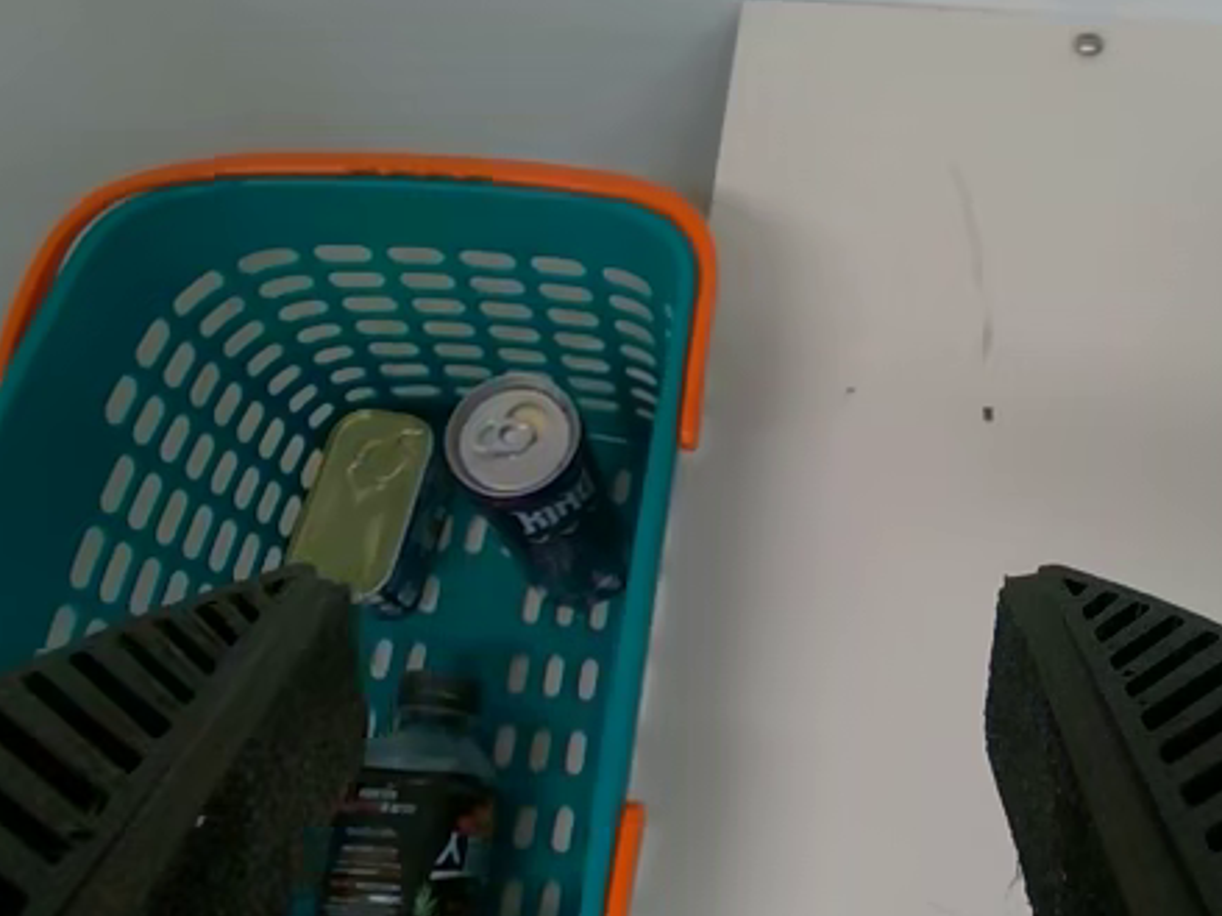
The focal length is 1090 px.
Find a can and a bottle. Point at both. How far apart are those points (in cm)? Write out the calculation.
Can: pixel (516, 446), depth ~ 44.2 cm
Bottle: pixel (410, 836), depth ~ 46.6 cm
Difference in the image plane ~ 17.4 cm
Depth difference = 46.6 - 44.2 = 2.4 cm
Distance = sqrt(difference in the image plane**2 + depth difference**2) = sqrt(17.4**2 + 2.4**2) = 17.6 cm
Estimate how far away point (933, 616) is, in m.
0.421
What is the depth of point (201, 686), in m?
0.096
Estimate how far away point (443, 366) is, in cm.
58.1
